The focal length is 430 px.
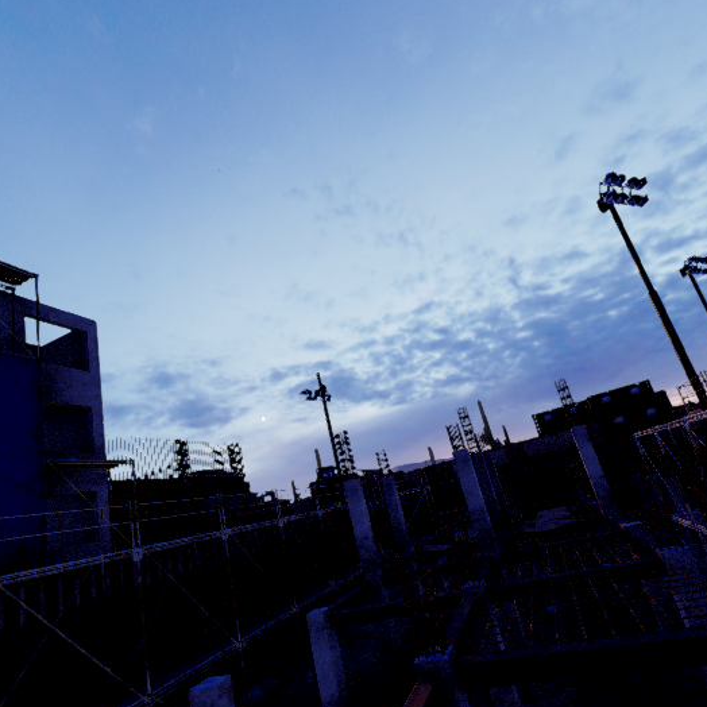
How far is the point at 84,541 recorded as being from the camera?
64.0 ft

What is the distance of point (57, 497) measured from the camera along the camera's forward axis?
20836 mm

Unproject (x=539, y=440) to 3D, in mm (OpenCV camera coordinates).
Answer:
(19840, 9483, 45124)

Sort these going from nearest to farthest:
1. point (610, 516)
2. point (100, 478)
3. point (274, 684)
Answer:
point (274, 684)
point (610, 516)
point (100, 478)

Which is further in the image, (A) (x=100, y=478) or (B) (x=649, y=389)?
(B) (x=649, y=389)

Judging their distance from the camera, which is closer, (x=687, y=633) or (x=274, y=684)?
(x=687, y=633)

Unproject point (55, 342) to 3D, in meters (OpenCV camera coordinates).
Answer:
(-15.93, -0.48, 23.55)

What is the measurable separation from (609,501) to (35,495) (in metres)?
23.3

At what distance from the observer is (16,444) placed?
15.5 meters

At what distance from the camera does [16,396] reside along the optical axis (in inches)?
636

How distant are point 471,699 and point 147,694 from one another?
10.4m

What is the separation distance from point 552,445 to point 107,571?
4252 centimetres

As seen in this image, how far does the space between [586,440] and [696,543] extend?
1317 centimetres

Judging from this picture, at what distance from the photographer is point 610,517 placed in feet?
59.4

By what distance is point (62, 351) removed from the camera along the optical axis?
23.1 m

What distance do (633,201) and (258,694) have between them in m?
27.3

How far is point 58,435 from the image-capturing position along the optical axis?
71.5 feet

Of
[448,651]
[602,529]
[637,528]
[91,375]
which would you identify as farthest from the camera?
[602,529]

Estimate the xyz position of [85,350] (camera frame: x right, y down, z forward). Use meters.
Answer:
(-13.33, -0.05, 21.85)

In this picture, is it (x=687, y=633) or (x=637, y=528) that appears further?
(x=637, y=528)

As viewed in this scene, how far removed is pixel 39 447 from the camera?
1616 cm

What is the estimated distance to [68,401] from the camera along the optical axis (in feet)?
64.9

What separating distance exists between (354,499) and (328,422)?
1772 cm
